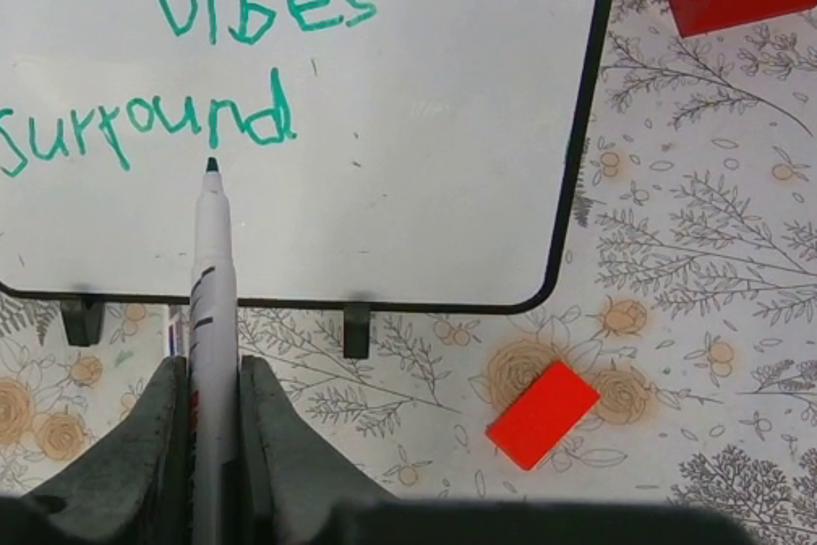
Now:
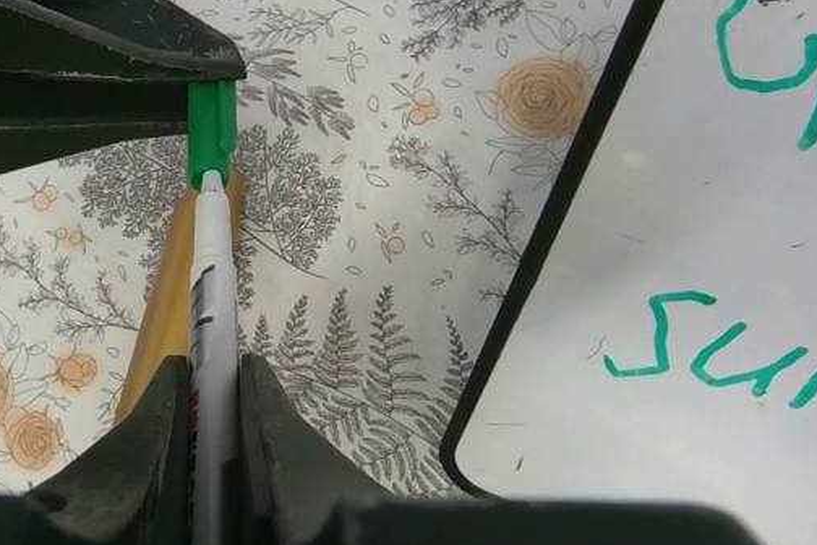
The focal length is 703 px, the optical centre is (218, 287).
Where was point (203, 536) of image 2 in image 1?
on the gripper
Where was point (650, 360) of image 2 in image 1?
[18, 159]
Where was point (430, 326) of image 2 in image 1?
out of view
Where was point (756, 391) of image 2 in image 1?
[67, 154]
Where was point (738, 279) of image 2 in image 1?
[13, 94]
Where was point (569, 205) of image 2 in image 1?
out of view
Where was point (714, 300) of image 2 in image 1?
[14, 110]
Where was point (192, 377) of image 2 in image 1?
on the gripper
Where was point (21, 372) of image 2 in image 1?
out of view
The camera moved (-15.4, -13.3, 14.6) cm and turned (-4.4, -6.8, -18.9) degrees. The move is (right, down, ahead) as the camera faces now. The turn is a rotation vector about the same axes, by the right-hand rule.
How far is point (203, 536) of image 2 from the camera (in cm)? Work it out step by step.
In image 1: it moves with the camera, so can't triangulate
Depth: about 9.9 cm
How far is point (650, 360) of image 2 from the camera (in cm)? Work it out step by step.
In image 1: (18, 159)
Lens distortion: small
Corrected for the turn = (18, 159) rotated by (4.4, 6.8, 18.9) degrees = (162, 62)
Shift in x = 162 - 650 = -488 px
Pixels from centre = 162 - 218 = -56 px
Depth = (focal length * move right - pixels from centre * move ahead) / shift = (703 * (-15.4) - (-56) * 14.6) / (-488) = (-10826.2 - (-817.6)) / (-488) = -10008.6 / (-488) = 20.5 cm
